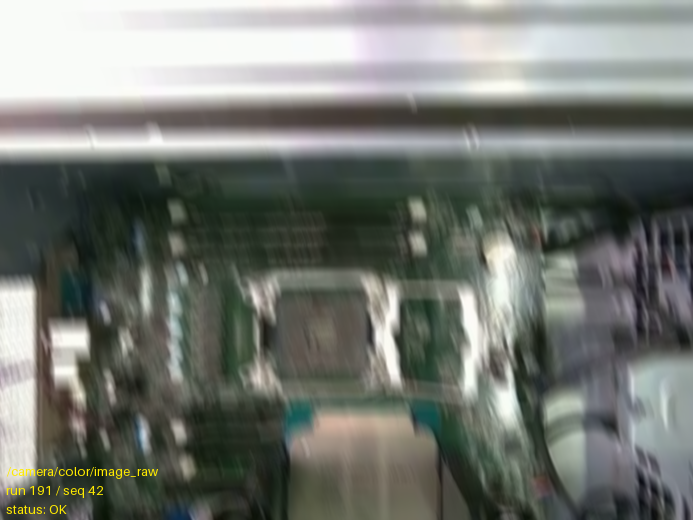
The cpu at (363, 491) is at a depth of six inches.
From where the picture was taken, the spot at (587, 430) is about fourteen inches away.
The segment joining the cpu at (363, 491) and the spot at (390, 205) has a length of eight inches.
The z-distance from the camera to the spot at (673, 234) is twelve inches.
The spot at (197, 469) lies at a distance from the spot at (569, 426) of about ten inches.
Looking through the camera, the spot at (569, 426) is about fourteen inches away.
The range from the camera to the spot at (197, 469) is thirteen inches.
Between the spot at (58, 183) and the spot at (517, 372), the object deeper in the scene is the spot at (517, 372).
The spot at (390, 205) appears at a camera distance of thirteen inches.
